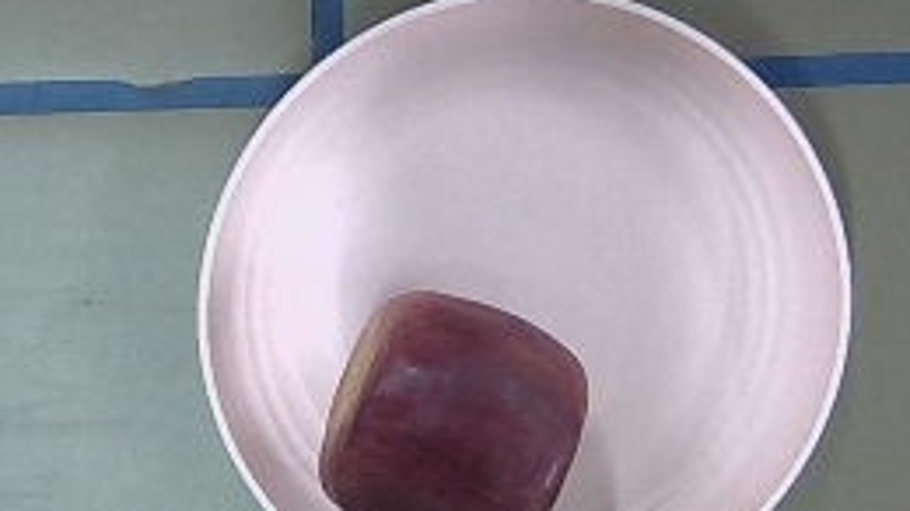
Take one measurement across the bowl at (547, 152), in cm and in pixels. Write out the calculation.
True span ≈ 19.6 cm
Edge pixels: (201, 306), (848, 306)
Span in pixels = 848 - 201 = 647 px
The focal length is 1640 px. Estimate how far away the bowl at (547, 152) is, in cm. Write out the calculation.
Depth = focal length × true span / span in pixels = 1640 × 19.6 / 647 = 49.7 cm
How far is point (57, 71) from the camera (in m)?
0.500
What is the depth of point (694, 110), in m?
0.497
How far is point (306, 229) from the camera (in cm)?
50.7
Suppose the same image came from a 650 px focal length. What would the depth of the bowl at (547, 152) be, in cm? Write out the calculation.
Depth = focal length × true span / span in pixels = 650 × 19.6 / 647 = 19.7 cm
